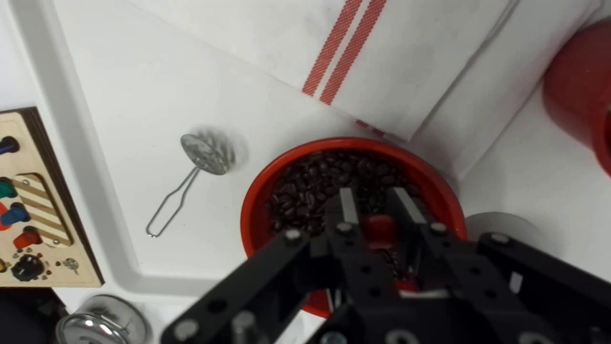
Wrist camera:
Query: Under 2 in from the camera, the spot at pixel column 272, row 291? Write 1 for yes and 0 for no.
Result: 0
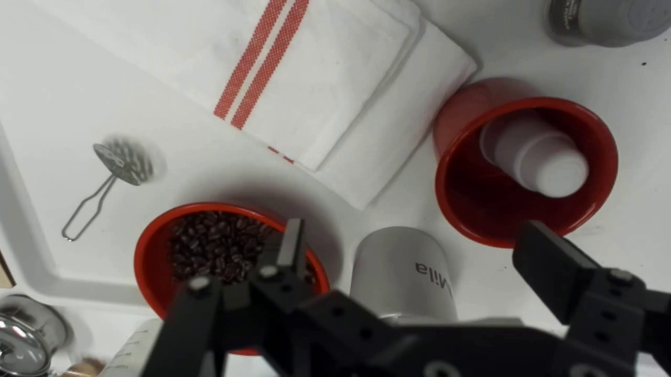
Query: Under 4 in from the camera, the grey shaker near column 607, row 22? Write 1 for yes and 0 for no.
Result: 0
